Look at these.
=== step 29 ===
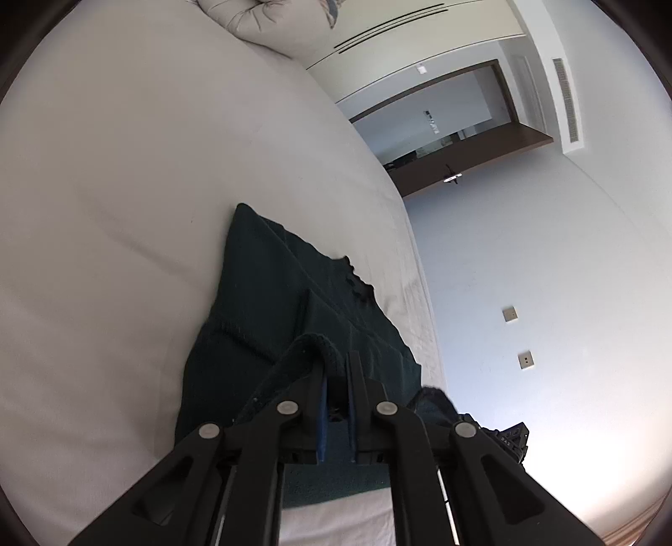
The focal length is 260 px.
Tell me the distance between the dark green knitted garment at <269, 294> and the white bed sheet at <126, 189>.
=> 6.7 inches.
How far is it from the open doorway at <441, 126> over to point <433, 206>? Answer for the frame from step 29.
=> 67.9 inches.
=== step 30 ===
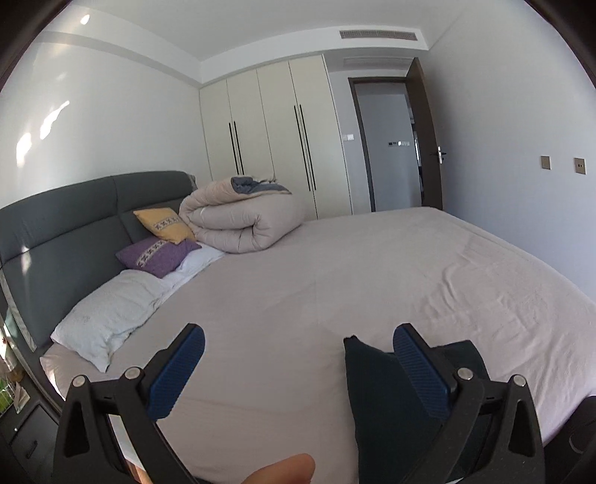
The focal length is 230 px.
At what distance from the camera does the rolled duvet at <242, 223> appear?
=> 48.0 inches.
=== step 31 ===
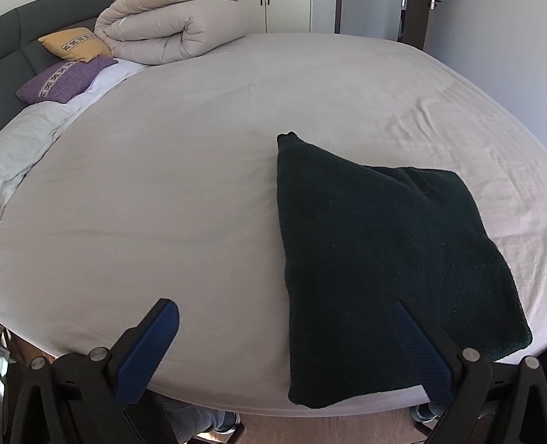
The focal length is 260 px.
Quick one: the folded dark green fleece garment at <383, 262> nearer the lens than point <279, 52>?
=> Yes.
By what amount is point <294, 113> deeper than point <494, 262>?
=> 9.7 inches.
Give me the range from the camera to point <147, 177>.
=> 13.7 inches.
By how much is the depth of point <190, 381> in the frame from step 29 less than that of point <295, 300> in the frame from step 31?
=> 2.2 inches.
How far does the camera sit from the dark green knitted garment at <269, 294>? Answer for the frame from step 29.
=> 9.7 inches.
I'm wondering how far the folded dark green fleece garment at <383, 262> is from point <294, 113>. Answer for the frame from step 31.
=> 13.1 inches.
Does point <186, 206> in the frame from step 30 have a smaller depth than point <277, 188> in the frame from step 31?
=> No.
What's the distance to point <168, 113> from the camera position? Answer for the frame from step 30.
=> 64.3 inches.
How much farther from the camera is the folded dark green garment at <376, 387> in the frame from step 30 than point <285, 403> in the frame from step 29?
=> 9.2 inches.
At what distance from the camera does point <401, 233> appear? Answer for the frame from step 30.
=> 40.2 inches.
